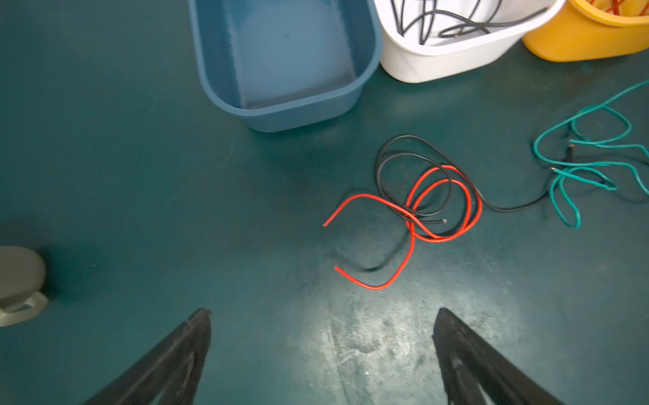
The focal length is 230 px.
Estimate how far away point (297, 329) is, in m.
0.228
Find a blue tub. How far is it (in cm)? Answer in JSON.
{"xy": [298, 119], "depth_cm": 22.6}
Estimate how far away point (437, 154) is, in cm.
24.6
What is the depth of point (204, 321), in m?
0.090
